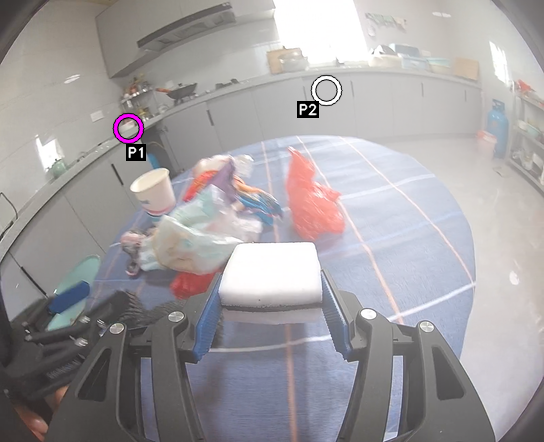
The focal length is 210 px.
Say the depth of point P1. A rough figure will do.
About 1371 millimetres from the camera.

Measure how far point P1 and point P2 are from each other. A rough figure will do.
~1709 millimetres

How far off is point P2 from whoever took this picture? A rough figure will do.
Approximately 1459 millimetres.

